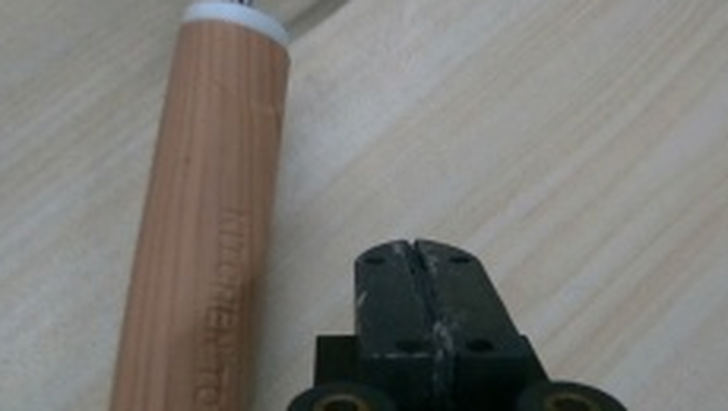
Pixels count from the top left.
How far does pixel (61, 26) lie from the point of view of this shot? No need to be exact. 14 cm.
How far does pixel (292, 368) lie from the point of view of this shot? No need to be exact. 13 cm.
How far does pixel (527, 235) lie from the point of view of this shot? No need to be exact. 15 cm.
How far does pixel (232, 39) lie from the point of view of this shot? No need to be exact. 13 cm.
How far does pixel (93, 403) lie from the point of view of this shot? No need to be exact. 12 cm.
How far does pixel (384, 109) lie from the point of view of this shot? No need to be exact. 15 cm.
